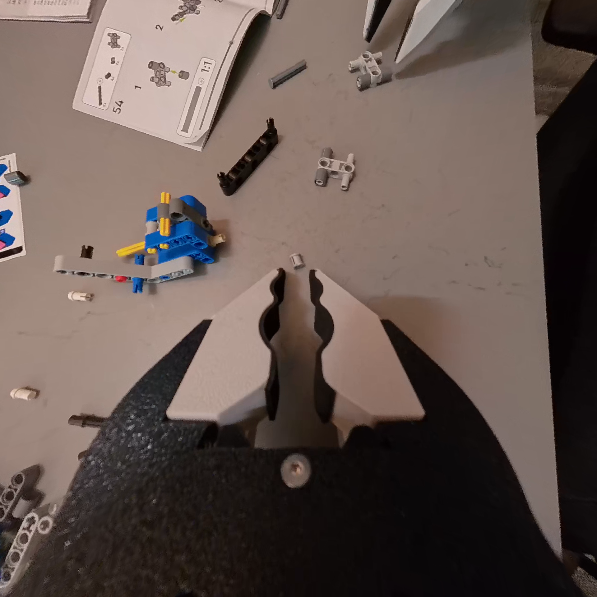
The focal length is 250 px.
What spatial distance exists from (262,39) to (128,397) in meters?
0.258

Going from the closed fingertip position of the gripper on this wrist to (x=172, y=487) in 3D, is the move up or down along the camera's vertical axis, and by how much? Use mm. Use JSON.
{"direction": "down", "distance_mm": 50}

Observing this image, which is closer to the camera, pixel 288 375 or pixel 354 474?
pixel 354 474

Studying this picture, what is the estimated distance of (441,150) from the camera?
17.0cm

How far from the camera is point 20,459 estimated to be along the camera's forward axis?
13.6 centimetres

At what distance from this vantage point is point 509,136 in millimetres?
171

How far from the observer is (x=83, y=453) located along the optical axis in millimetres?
132

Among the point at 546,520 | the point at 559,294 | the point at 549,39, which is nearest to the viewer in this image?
the point at 546,520

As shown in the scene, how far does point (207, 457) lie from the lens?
0.052 m

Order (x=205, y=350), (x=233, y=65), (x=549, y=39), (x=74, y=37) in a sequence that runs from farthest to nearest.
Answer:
(x=549, y=39) → (x=74, y=37) → (x=233, y=65) → (x=205, y=350)

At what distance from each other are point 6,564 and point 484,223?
0.312 metres

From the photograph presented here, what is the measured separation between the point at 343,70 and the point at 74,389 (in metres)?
0.276

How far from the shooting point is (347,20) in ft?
0.636

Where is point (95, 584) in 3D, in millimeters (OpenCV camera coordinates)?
(-30, 43, 37)

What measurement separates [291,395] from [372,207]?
4.99 inches

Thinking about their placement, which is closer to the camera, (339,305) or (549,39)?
(339,305)

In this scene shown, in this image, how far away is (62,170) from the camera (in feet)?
0.563

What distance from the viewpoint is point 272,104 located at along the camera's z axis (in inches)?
7.09

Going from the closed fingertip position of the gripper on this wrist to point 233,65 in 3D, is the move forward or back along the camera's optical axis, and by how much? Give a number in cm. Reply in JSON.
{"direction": "forward", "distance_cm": 2.1}

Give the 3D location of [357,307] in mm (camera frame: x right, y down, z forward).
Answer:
(24, 4, 103)

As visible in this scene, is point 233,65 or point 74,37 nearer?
point 233,65

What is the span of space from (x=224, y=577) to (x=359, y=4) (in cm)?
32.1

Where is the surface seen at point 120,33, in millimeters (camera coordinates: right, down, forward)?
(-126, -187, 177)

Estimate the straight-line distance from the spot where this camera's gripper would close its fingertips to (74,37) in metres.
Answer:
0.261

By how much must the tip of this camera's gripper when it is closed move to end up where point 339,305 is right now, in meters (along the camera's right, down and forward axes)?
(0.017, 0.017, -0.048)

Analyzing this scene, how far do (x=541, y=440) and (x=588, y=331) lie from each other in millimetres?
63

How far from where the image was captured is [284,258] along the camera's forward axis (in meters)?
0.157
